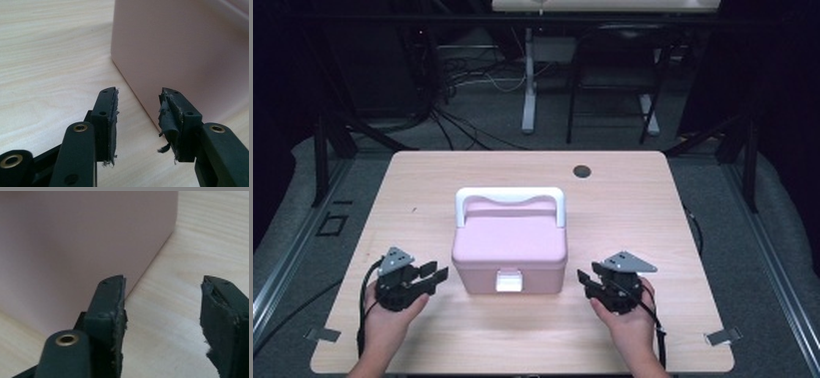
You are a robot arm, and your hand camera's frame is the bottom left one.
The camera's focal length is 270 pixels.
(1) What's the straight distance from pixel (179, 327) over to the box @ (33, 219)?
Solution: Somewhere around 0.12 m.
(2) Report the depth value at the box @ (33, 219).
Solution: Maybe 0.10 m.
(3) Which is closer to the camera if you compare pixel (138, 262) and pixel (88, 263)?
Solution: The nearer one is pixel (88, 263).
(4) For pixel (41, 336) and pixel (116, 229), which is farther from the camera?
Solution: Pixel (41, 336).
